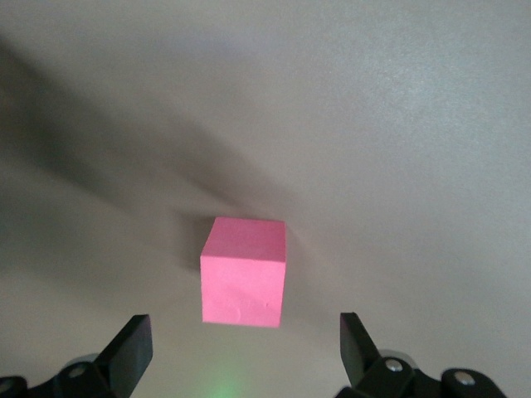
How far left or right should I steer the arm to line up with the red block?
Left: 0.5 centimetres
What is the remaining forward travel for the fingers to reach the red block?
A: 2.8 centimetres
B: 12.3 centimetres
C: 5.9 centimetres
C
